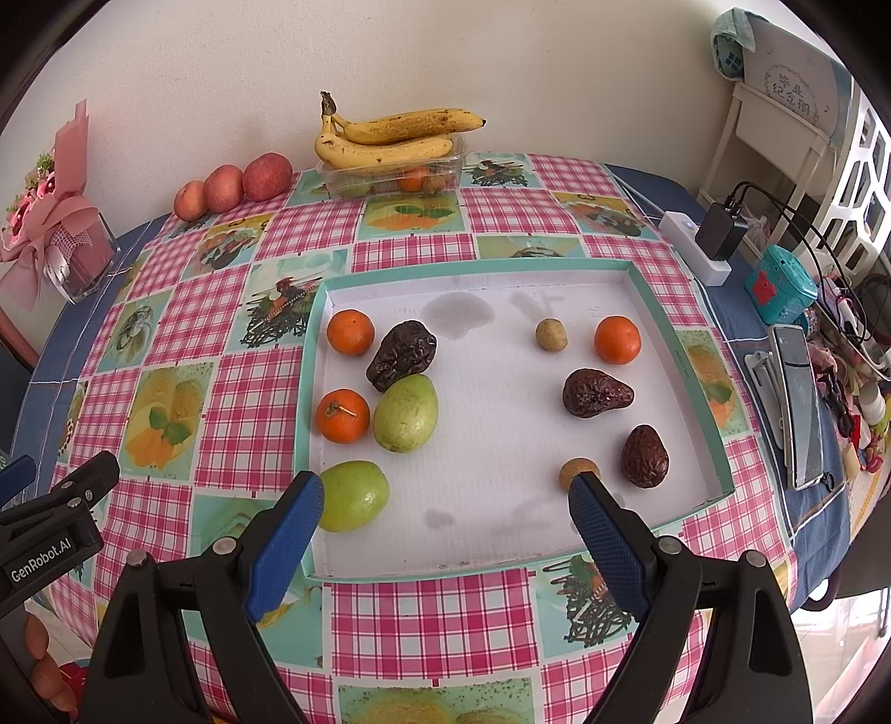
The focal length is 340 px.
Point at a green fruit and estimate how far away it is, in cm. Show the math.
Position in the image: (406, 413)
Edge pixels: (405, 377), (405, 451)
Apparent span = 451 - 377 = 74 px
Actual span ~ 4.7 cm
Distance = focal length * actual span / apparent span = 340 * 4.7 / 74 = 21.6 cm
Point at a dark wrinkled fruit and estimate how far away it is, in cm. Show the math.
Position in the image: (406, 350)
Edge pixels: (371, 383), (428, 330)
Apparent span = sqrt((428 - 371)**2 + (383 - 330)**2) = 78 px
Actual span ~ 5.4 cm
Distance = focal length * actual span / apparent span = 340 * 5.4 / 78 = 23.5 cm
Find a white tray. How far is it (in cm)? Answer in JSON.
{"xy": [478, 499], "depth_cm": 20.7}
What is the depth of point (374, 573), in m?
0.184
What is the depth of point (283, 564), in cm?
7.4
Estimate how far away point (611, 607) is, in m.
0.164
